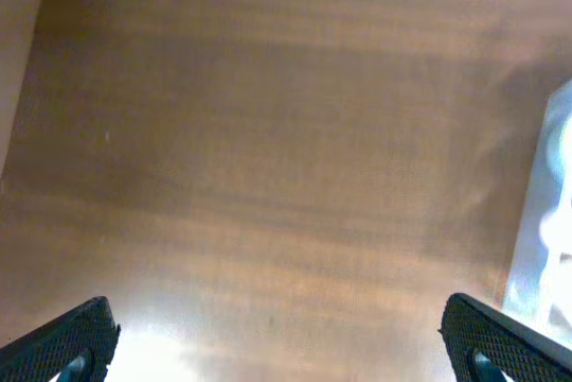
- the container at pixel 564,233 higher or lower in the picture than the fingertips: higher
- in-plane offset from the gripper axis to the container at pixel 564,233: 28.5 centimetres to the right, 11.8 centimetres down
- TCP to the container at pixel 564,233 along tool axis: 22.2 centimetres
